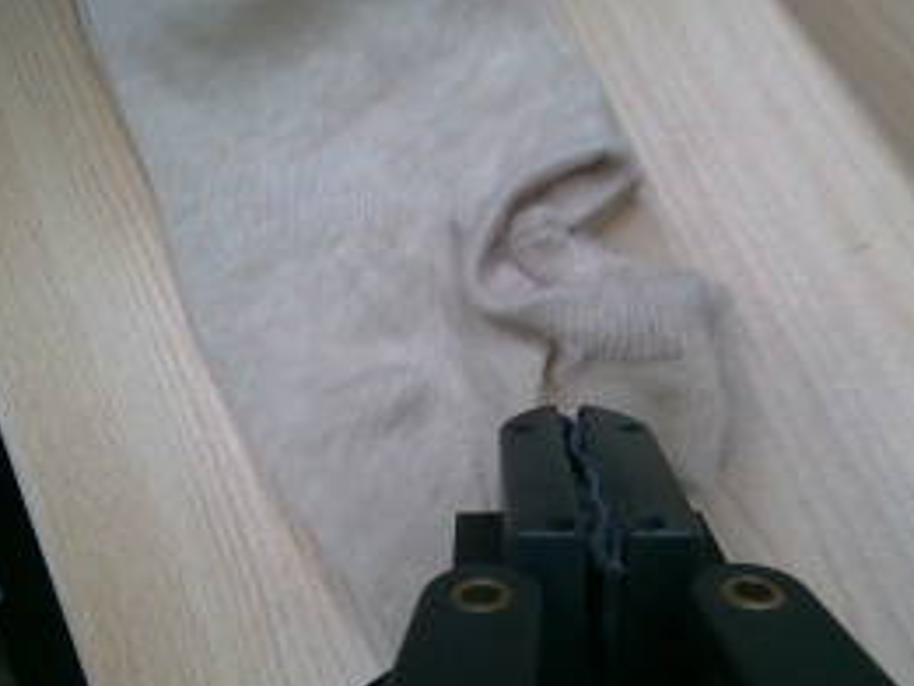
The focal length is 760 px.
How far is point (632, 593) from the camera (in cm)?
6.4
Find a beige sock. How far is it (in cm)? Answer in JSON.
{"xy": [386, 162], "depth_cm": 15.1}
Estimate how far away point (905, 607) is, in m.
0.13
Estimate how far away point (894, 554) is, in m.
0.13
